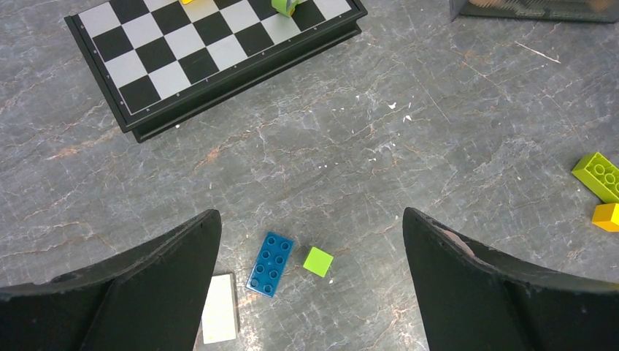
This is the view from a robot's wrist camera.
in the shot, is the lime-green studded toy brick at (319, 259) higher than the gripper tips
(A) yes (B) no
B
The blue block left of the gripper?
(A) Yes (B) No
A
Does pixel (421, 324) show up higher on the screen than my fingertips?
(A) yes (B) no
B
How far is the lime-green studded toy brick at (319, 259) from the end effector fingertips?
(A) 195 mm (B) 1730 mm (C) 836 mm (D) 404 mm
A
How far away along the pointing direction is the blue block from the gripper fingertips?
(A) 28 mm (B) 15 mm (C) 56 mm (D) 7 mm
C
